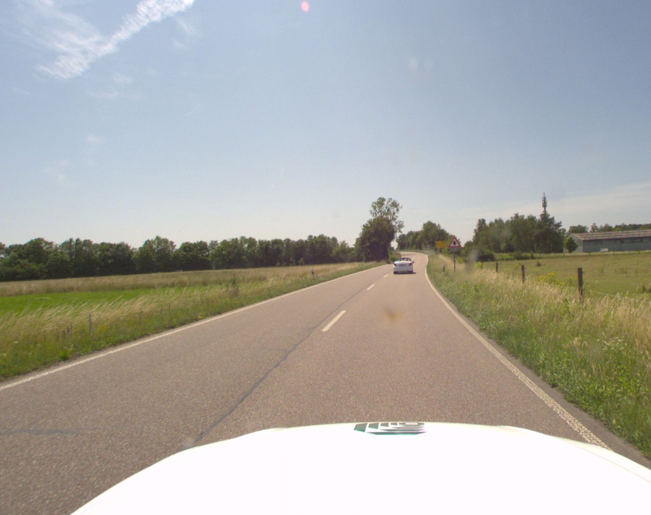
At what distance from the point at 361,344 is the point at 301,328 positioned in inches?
92.8

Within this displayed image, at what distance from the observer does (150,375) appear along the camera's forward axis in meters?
6.23

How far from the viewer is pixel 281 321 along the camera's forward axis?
36.6ft

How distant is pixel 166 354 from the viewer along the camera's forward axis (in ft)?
24.7

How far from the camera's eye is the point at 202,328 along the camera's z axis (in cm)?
1041

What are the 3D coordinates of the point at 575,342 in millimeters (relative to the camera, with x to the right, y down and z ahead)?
(3392, 1137, 5420)

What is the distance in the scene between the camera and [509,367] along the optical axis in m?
5.80

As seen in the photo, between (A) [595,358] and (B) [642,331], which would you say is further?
(B) [642,331]

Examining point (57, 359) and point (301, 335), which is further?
point (301, 335)

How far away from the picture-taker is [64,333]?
412 inches

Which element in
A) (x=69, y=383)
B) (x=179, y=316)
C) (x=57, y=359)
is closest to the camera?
(x=69, y=383)

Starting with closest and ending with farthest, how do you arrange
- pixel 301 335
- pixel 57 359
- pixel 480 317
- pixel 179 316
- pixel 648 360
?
pixel 648 360 → pixel 57 359 → pixel 301 335 → pixel 480 317 → pixel 179 316

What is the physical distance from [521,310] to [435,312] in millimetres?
3000

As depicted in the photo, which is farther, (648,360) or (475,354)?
(475,354)

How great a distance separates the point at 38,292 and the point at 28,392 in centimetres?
4630

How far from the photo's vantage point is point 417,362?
249 inches

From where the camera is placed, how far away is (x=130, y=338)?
30.2 feet

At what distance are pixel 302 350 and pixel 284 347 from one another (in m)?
0.47

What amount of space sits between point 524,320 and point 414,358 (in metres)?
2.90

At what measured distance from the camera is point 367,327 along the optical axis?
31.4 ft

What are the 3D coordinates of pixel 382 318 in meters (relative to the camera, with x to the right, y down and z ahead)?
(1.54, 1.55, 11.03)

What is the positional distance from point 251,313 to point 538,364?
9295mm

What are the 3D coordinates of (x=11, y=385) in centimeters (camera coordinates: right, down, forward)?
(-387, 159, 601)
